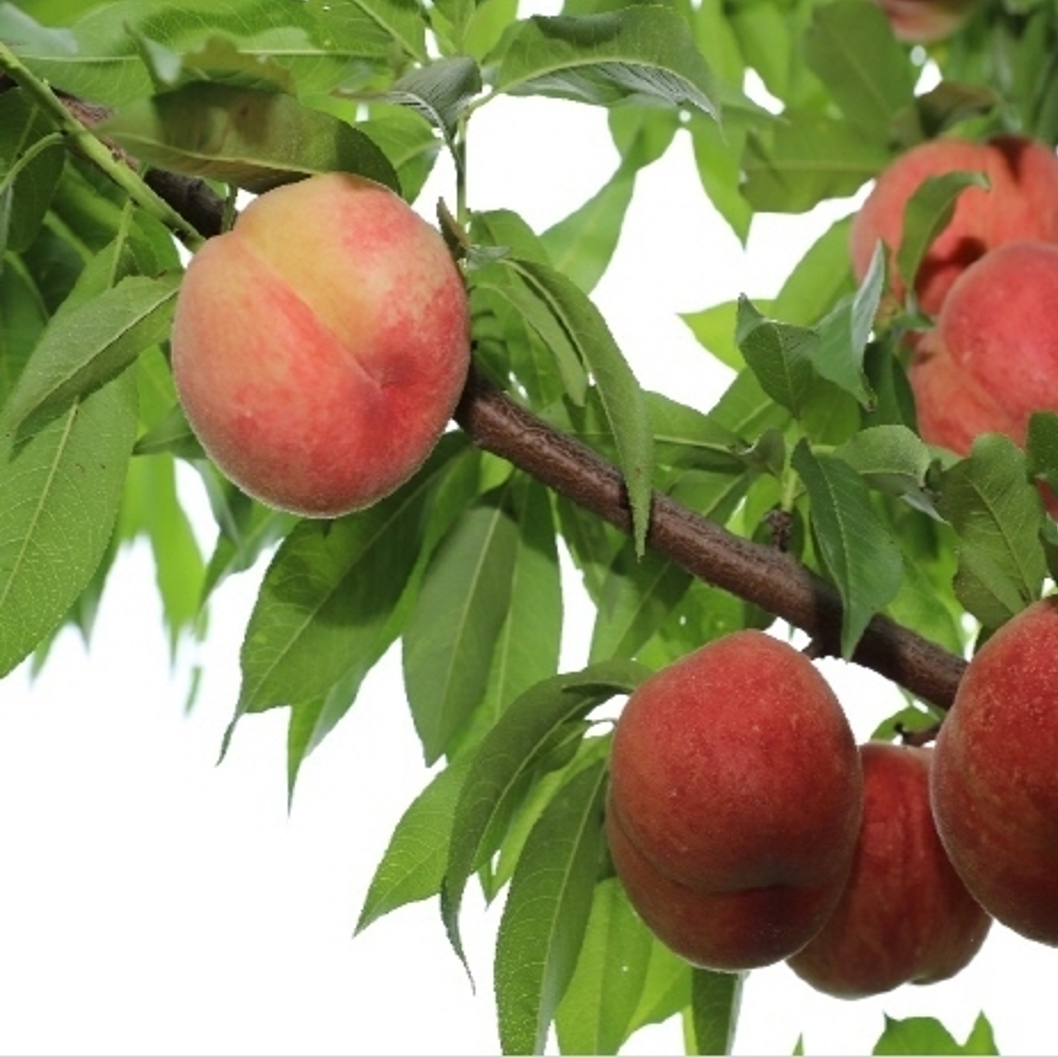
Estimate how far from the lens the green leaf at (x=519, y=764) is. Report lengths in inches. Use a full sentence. Looking through the camera, the green leaf at (x=519, y=764) is about 28.5 in away.
